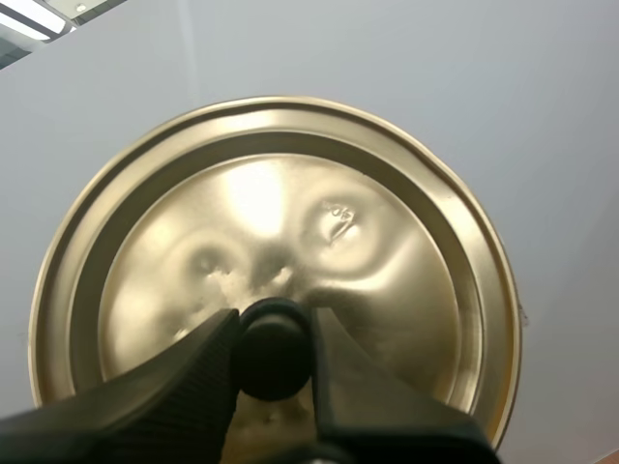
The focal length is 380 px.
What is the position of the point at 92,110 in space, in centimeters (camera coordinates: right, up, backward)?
(-23.8, 12.5, -40.1)

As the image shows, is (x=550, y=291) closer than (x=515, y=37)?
No

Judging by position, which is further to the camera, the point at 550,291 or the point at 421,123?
the point at 550,291

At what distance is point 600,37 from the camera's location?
1.307 ft

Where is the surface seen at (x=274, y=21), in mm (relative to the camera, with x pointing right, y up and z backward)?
(-42, 213, -389)

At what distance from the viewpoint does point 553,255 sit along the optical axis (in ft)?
1.46

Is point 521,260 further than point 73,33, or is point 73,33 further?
point 521,260

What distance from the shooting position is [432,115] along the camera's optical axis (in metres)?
0.40

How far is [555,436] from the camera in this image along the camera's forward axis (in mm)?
529

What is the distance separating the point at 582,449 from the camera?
544 mm

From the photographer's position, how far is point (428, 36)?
392 millimetres

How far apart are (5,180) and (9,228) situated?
5.4cm

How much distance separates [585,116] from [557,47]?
0.08 metres

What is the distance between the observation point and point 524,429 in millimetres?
517

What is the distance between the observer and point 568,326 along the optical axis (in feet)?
1.57

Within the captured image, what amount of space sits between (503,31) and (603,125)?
6.07 inches

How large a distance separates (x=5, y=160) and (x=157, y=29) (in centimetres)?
21.9

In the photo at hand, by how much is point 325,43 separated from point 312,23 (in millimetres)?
24

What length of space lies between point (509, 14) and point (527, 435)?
1.761 ft

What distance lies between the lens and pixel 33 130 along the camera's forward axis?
0.40m

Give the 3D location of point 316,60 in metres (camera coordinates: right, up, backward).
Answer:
(0.003, 0.175, -0.395)
